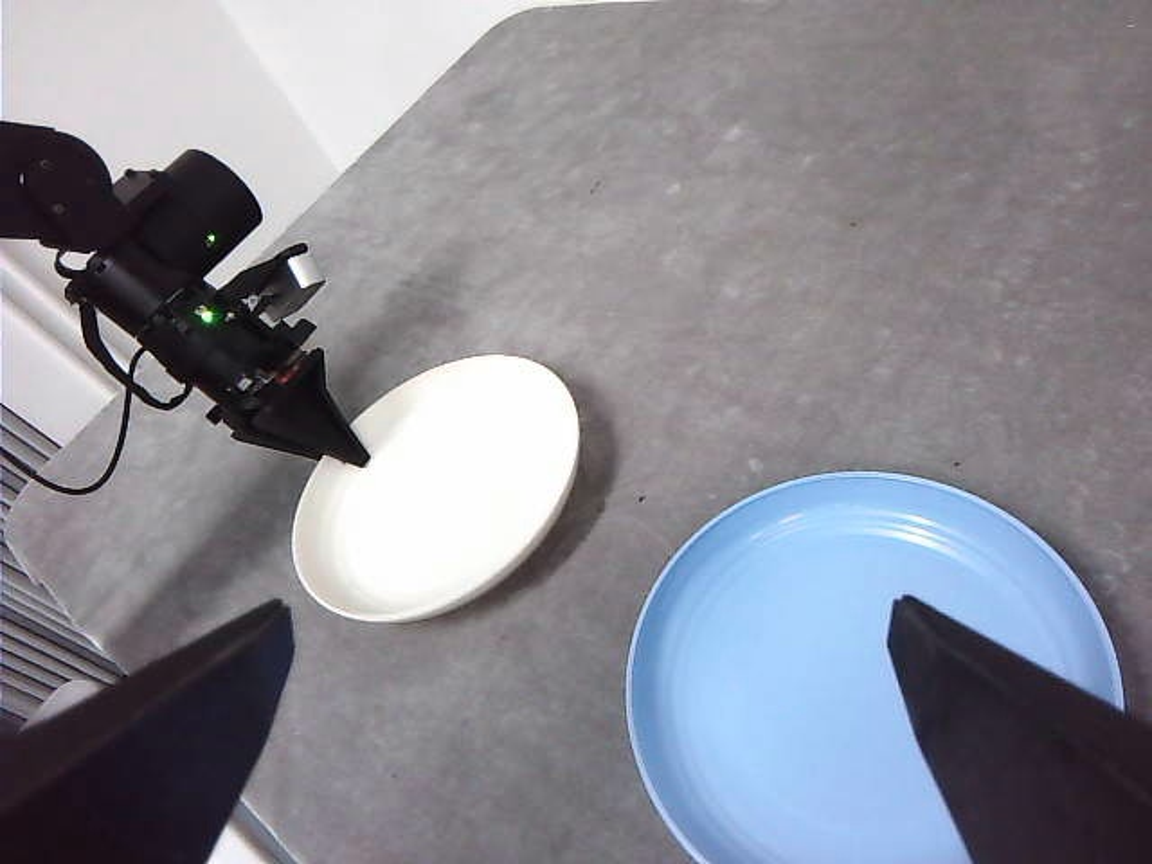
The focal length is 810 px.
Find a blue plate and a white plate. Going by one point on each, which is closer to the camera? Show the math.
Blue plate: pixel (774, 746), depth: about 35.7 cm
White plate: pixel (405, 535), depth: about 50.5 cm
Comparison: 35.7 < 50.5
Closer to the camera: blue plate
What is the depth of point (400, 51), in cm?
111.1
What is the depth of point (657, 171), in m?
0.647
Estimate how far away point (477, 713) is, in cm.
42.5
